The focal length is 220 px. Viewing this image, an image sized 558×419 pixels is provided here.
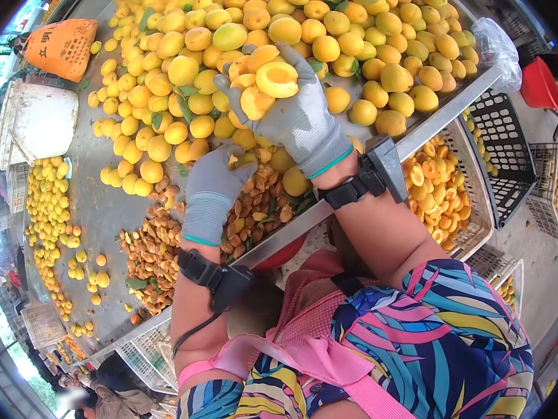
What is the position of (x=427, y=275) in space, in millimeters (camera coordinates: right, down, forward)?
(167, 72, 190)

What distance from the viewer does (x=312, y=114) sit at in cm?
20.2

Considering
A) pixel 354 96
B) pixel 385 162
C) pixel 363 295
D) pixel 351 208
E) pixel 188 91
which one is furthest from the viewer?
pixel 354 96

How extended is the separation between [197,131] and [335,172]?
25.3cm

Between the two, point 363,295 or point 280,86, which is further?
point 363,295

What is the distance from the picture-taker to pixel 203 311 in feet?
0.814

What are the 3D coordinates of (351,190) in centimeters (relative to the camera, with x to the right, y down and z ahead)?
(7.7, -2.0, 21.9)

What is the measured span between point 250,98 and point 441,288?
0.283 metres

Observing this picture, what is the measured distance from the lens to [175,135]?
1.118 feet

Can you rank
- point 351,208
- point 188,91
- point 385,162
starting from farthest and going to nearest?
point 188,91
point 351,208
point 385,162

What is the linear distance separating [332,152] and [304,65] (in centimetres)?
10.2

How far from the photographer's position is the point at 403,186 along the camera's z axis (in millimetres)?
195

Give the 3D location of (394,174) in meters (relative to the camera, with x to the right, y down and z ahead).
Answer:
(0.116, -0.036, 0.191)

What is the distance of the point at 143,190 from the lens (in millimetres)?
384

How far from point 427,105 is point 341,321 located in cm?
35.6

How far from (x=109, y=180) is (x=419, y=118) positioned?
661 millimetres

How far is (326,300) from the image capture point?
33.6 cm

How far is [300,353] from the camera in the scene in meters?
0.221

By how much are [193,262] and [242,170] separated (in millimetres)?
143

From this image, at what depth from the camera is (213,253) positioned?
265mm

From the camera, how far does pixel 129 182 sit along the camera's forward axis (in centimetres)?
37.4

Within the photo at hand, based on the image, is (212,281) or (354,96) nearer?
(212,281)
